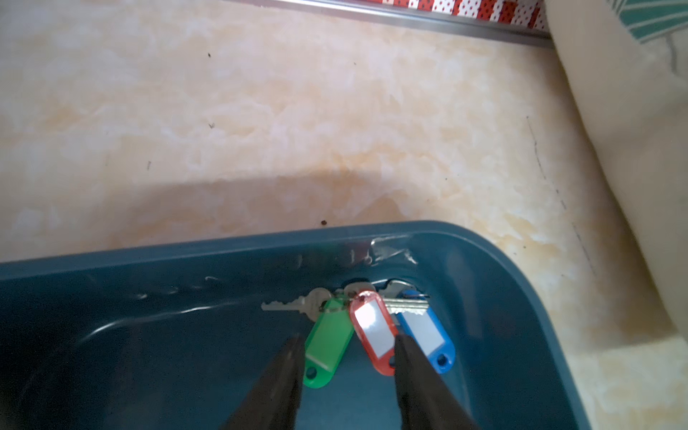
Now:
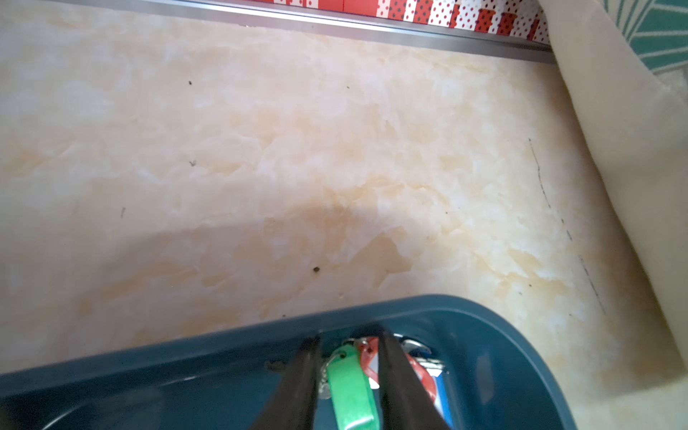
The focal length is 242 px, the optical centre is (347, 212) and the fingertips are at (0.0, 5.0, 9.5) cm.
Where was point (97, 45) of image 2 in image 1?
[125, 19]
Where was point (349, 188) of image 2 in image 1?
[355, 153]
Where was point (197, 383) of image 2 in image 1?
[212, 313]
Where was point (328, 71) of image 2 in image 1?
[336, 49]
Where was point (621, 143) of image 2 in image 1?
[611, 112]
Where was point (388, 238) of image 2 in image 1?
[391, 198]
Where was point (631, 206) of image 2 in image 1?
[621, 174]
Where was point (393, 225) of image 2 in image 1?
[396, 188]
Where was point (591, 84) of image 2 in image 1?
[584, 59]
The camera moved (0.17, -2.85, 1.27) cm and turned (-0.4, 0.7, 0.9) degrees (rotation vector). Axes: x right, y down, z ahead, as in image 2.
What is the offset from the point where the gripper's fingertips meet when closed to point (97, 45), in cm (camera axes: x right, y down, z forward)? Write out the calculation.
Match in image 1: (125, 19)
Lens distortion: small, but non-square pixels can throw off triangulation
Estimated depth ≈ 18.3 cm
Right of the camera ≈ -19.0 cm
Down from the camera ≈ -11.9 cm
From the fingertips = (right, down, depth) − fingertips = (-19.0, -11.9, 18.3) − (0.0, 5.0, 9.5) = (-19.0, -16.9, 8.8) cm
Between the fingers? no
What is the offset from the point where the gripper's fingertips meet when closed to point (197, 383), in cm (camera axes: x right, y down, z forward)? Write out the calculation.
Match in image 1: (212, 313)
Lens distortion: small
With the camera's turn undone = (212, 313) rotated by (0.4, -0.7, -0.9) degrees = (210, 314)
Parallax in y = 314 − 383 = -69 px
Pixels from centre = 314 − 212 = 102 px
Depth = (focal length × move down − pixels from centre × move ahead) / parallax = (242 × (-2.85) − 102 × 1.27) / (-69) = (-689.7 − 129.54) / (-69) = -819.24 / (-69) = 11.9 cm
Right of the camera ≈ -7.4 cm
Down from the camera ≈ 7.9 cm
From the fingertips = (right, down, depth) − fingertips = (-7.4, 7.9, 11.9) − (0.0, 5.0, 9.5) = (-7.4, 2.9, 2.4) cm
Between the fingers? no
